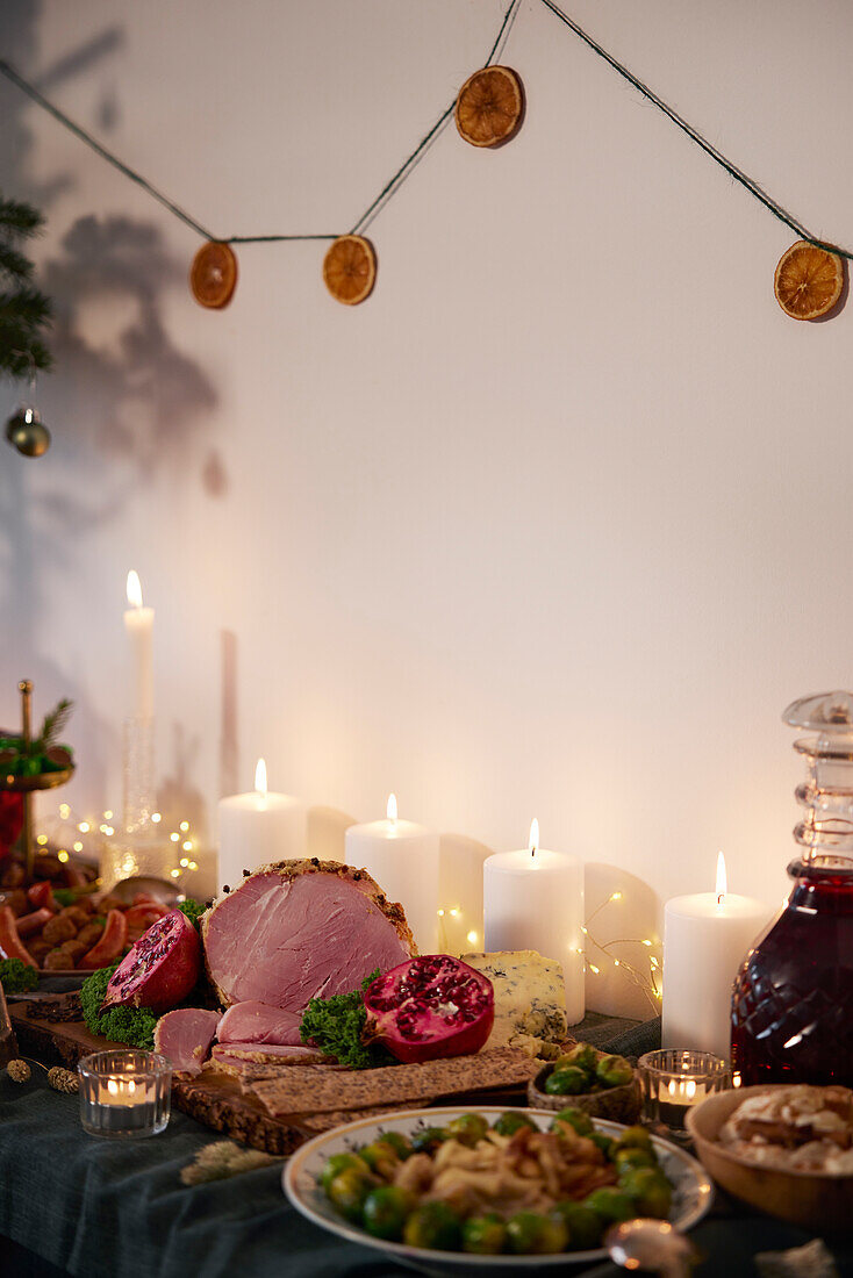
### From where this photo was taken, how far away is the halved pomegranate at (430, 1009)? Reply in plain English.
Somewhere near 153 cm.

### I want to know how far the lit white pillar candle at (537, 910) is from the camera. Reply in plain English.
That's 171 cm.

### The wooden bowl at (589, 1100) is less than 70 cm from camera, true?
no

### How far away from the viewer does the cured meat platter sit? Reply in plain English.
That's 147 cm.

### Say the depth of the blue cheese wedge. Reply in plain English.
About 161 cm.

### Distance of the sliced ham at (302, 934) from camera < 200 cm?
yes

